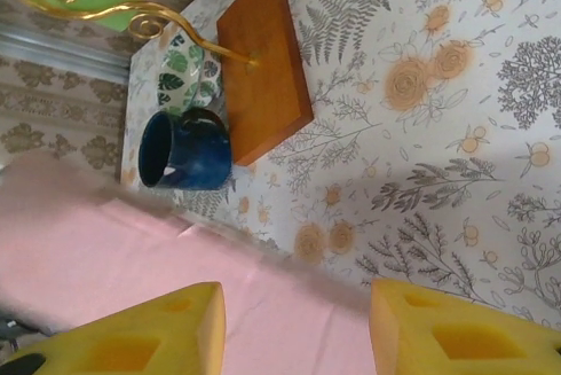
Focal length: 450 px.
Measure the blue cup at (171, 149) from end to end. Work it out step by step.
Real span ≈ 11.4 cm
Edge pixels: (140, 149), (230, 149)
Apparent span = 230 - 140 = 90 px
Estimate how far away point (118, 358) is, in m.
0.072
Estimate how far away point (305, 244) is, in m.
0.424
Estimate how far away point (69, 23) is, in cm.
80.1
